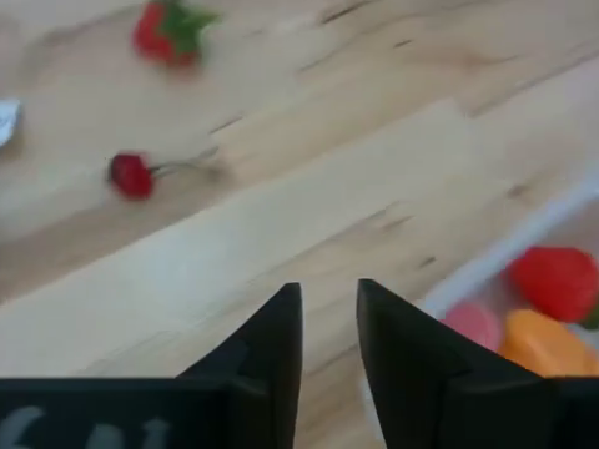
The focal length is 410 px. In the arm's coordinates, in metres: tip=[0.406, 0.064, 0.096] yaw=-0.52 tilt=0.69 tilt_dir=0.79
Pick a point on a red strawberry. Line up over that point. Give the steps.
Red strawberry: pixel (164, 29)
Where the gripper would land: (270, 326)
Gap right in the picture ≈ -0.061 m
Gap up in the picture ≈ 0.143 m
Picture right, in the arm's axes = (cos(yaw), sin(yaw)) = (cos(-0.52), sin(-0.52)) = (0.868, -0.497)
Picture up, in the arm's axes = (-sin(yaw), cos(yaw)) = (0.497, 0.868)
Move = gap right × picture right + gap up × picture up = -0.061 × (0.868, -0.497) + 0.143 × (0.497, 0.868) = (0.018, 0.154) m
Target = tip + move = (0.406, 0.064) + (0.018, 0.154) = (0.424, 0.218) m
Length of the move = √(0.018² + 0.154²) = 0.155 m
Lined up before the move (within 0.02 m)? 0.155 ≥ 0.02, so no
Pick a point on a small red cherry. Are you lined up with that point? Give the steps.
Small red cherry: pixel (131, 173)
Where the gripper would land: (270, 326)
Gap right in the picture ≈ -0.071 m
Gap up in the picture ≈ 0.070 m
Picture right, in the arm's axes = (cos(yaw), sin(yaw)) = (cos(-0.52), sin(-0.52)) = (0.868, -0.497)
Picture up, in the arm's axes = (-sin(yaw), cos(yaw)) = (0.497, 0.868)
Move = gap right × picture right + gap up × picture up = -0.071 × (0.868, -0.497) + 0.070 × (0.497, 0.868) = (-0.027, 0.096) m
Target = tip + move = (0.406, 0.064) + (-0.027, 0.096) = (0.379, 0.160) m
Length of the move = √((-0.027)² + 0.096²) = 0.100 m
Lined up (within 0.02 m)? 0.100 ≥ 0.02, so no
